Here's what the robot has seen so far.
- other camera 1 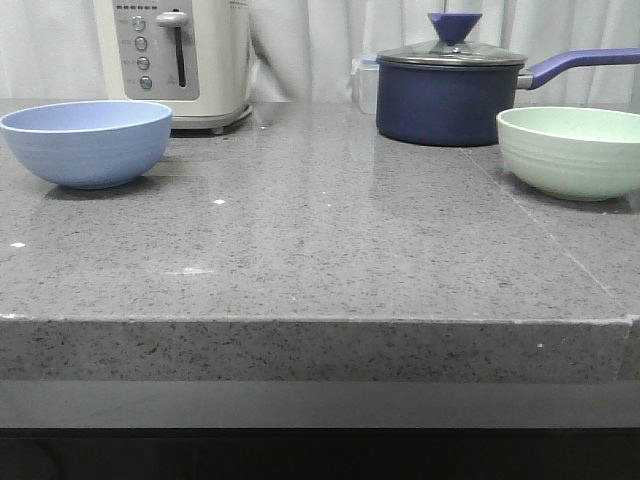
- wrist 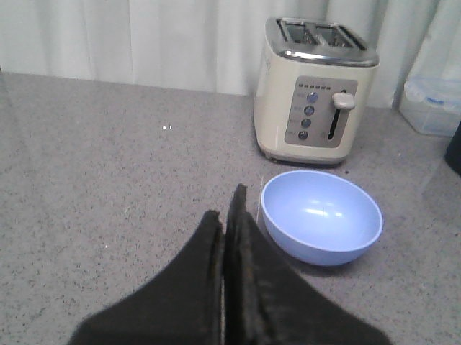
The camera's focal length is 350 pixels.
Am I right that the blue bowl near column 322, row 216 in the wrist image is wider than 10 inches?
no
